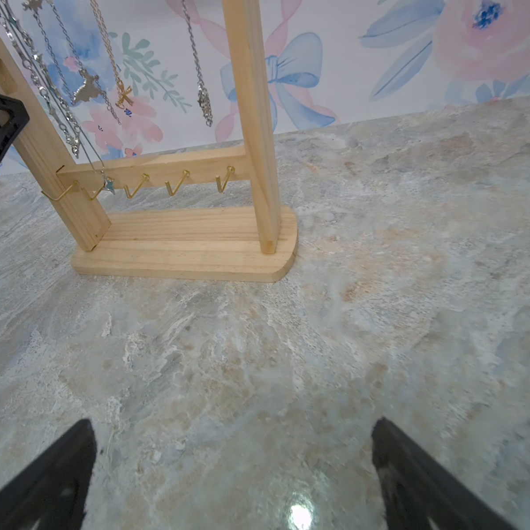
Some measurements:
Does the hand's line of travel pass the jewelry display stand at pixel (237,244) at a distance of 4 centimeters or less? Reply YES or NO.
YES.

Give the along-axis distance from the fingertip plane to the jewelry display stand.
~21.1 centimeters.

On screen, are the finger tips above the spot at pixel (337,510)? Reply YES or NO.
YES.

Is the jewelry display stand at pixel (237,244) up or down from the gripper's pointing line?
Down.

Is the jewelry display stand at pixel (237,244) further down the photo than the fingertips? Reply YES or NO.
NO.

